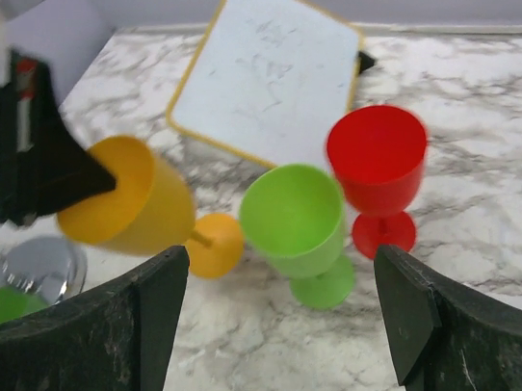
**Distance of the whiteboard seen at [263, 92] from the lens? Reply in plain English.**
Estimated at 47.5 cm.

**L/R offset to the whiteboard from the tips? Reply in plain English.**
Best guess: 3.2 cm to the left.

